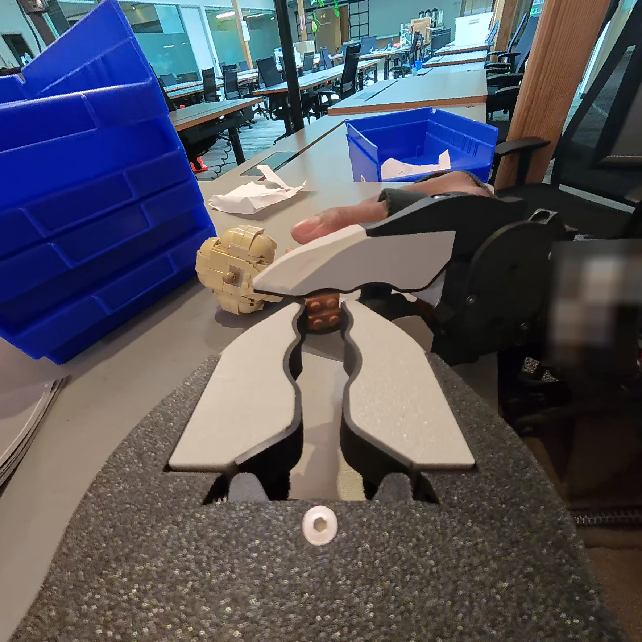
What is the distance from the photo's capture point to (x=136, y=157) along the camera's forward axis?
259 millimetres

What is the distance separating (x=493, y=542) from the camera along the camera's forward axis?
0.05 meters

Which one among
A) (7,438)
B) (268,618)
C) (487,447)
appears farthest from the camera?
(7,438)

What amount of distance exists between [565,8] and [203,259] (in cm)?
157.4

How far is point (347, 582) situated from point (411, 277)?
0.386ft

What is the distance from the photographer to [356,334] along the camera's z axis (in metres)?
0.10

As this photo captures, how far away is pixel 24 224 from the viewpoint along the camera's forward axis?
20.9 centimetres

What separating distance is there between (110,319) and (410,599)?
13.03 inches

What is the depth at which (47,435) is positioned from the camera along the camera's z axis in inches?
8.46

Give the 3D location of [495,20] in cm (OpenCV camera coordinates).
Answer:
(258.2, -443.9, 437.7)

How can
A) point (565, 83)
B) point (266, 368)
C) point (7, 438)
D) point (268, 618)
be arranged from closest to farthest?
point (268, 618) < point (266, 368) < point (7, 438) < point (565, 83)

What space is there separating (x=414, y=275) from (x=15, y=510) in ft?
0.89

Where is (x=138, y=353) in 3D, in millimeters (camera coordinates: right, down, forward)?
(-168, 30, 269)

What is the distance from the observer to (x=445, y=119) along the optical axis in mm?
646

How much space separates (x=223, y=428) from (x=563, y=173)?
172.9 cm

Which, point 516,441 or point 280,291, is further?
point 280,291

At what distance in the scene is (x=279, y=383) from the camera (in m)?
0.08

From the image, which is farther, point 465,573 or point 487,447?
point 487,447

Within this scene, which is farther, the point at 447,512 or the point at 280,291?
the point at 280,291

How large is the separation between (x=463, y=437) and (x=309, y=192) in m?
0.52

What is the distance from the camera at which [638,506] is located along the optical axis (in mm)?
122

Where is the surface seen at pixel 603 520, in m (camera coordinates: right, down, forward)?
(0.126, 0.089, 0.128)

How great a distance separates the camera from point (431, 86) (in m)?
1.74
